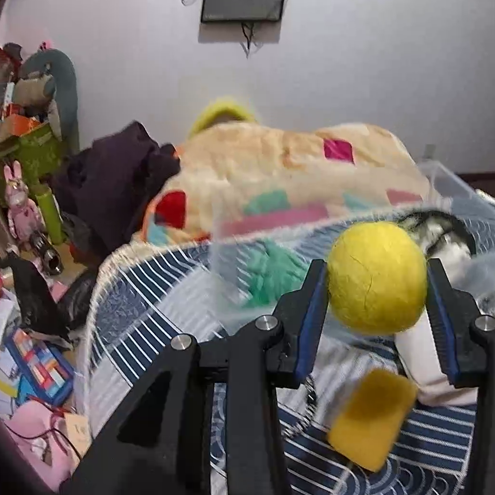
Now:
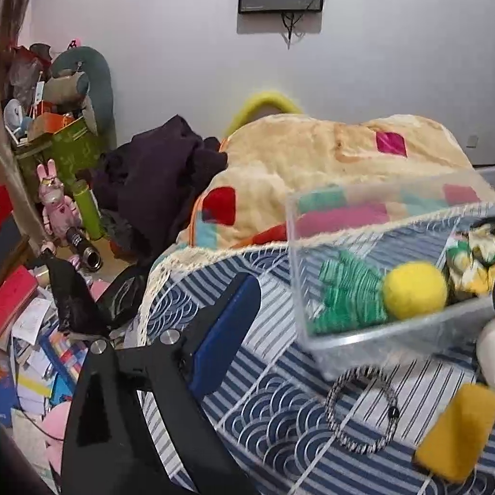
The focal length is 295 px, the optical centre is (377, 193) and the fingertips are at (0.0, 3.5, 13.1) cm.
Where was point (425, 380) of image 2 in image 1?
[344, 367]
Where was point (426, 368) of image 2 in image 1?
[345, 357]
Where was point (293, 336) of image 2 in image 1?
[221, 323]
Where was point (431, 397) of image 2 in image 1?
[348, 383]
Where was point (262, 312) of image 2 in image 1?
[195, 301]
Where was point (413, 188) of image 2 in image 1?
[356, 192]
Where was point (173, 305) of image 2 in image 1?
[119, 296]
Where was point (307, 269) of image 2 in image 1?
[238, 261]
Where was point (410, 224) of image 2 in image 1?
[341, 222]
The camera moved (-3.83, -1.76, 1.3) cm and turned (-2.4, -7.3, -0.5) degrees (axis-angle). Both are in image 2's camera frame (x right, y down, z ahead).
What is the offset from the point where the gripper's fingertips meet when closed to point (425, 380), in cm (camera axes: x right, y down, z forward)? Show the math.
Same point in image 1: (344, 367)
Lens distortion: too large to triangulate
Depth ≈ 19.3 cm
Right of the camera ≈ 3.7 cm
Down from the camera ≈ 14.4 cm
From the fingertips = (right, down, depth) − fingertips = (3.7, 14.4, 19.3) − (0.0, 3.5, 13.1) = (3.7, 10.9, 6.2) cm
Between the fingers? no
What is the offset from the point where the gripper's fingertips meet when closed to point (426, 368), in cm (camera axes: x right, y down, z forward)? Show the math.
Same point in image 1: (345, 357)
Lens distortion: too large to triangulate
Depth ≈ 20.2 cm
Right of the camera ≈ 3.9 cm
Down from the camera ≈ 13.9 cm
From the fingertips = (right, down, depth) − fingertips = (3.9, 13.9, 20.2) − (0.0, 3.5, 13.1) = (3.9, 10.4, 7.1) cm
Between the fingers? no
